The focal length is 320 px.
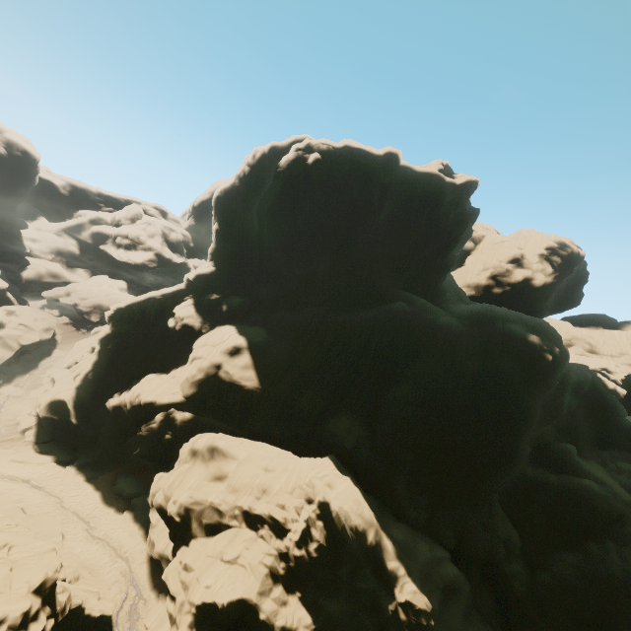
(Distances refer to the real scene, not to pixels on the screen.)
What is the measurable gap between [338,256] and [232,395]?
20.5m

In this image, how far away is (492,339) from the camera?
3216 cm

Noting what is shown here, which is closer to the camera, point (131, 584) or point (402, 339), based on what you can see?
point (131, 584)

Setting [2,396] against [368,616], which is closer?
[368,616]

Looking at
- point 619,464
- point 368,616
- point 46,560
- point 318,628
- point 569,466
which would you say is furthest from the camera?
point 619,464

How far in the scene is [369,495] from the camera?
27328 mm

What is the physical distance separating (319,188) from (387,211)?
35.3 feet

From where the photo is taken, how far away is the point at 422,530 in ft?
87.0

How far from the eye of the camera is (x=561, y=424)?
122 ft

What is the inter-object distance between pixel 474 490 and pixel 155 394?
1242 inches

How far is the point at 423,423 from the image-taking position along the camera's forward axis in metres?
28.6

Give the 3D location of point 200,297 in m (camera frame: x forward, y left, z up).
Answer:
(40.50, 14.74, 2.34)

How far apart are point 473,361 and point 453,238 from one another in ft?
68.8

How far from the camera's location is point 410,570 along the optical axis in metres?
21.5

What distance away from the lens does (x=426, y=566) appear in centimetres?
2267

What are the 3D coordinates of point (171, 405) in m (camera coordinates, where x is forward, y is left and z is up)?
(31.14, 14.26, -8.90)

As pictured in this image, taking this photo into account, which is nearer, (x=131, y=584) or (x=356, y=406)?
(x=131, y=584)

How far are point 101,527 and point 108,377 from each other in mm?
15663

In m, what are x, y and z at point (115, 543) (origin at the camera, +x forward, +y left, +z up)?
(26.20, 16.58, -18.96)

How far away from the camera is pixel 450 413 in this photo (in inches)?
1120

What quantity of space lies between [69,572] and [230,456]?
1186 cm

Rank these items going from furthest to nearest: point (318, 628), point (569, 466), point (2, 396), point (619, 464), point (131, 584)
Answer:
point (2, 396)
point (619, 464)
point (569, 466)
point (131, 584)
point (318, 628)

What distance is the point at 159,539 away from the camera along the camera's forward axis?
2378 centimetres
